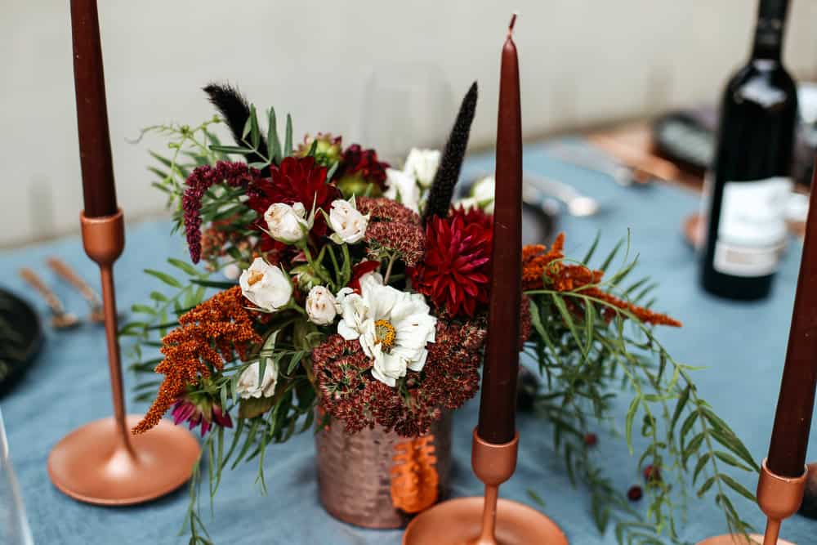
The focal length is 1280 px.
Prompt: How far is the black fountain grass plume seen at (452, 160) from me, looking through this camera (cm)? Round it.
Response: 74 cm

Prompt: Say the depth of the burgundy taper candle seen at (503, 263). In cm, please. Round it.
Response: 68 cm

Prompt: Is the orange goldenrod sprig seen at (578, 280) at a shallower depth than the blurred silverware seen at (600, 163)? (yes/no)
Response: yes

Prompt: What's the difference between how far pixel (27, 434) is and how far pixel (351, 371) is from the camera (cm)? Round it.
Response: 22 cm

